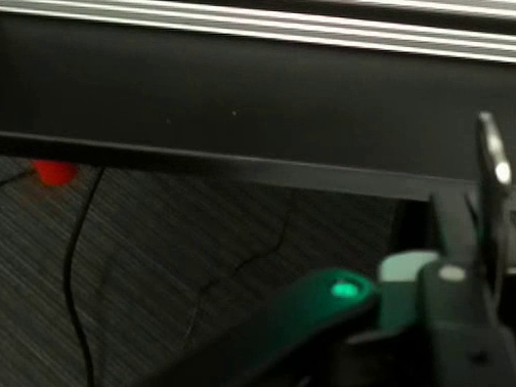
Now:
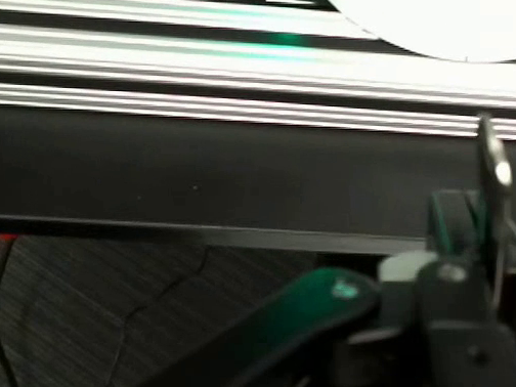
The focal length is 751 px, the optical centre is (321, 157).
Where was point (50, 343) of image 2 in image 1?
[124, 312]
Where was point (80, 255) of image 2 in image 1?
[158, 225]
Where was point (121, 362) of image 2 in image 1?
[193, 336]
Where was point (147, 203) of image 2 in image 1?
[179, 128]
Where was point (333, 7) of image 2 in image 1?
out of view
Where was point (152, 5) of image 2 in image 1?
out of view
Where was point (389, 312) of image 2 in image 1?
on the gripper
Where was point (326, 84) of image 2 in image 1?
out of view
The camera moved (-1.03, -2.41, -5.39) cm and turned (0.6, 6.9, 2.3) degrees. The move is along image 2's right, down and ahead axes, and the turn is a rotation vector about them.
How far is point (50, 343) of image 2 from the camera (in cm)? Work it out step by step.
In image 1: (124, 312)
Lens distortion: small
Corrected for the turn = (124, 312) rotated by (-0.6, -6.9, -2.3) degrees = (30, 337)
Parallax in x = 30 - 50 = -20 px
Pixels from centre = 30 - 321 = -291 px
Depth = (focal length * move right - pixels from centre * move ahead) / parallax = (751 * (-1.03) - (-291) * (-5.39)) / (-20) = (-773.53 - 1568.49) / (-20) = -2342.02 / (-20) = 117.1 cm
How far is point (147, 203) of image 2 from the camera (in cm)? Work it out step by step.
In image 1: (179, 128)
Lens distortion: small
Corrected for the turn = (179, 128) rotated by (-0.6, -6.9, -2.3) degrees = (82, 143)
Parallax in x = 82 - 147 = -65 px
Pixels from centre = 82 - 321 = -239 px
Depth = (focal length * move right - pixels from centre * move ahead) / parallax = (751 * (-1.03) - (-239) * (-5.39)) / (-65) = (-773.53 - 1288.21) / (-65) = -2061.74 / (-65) = 31.7 cm
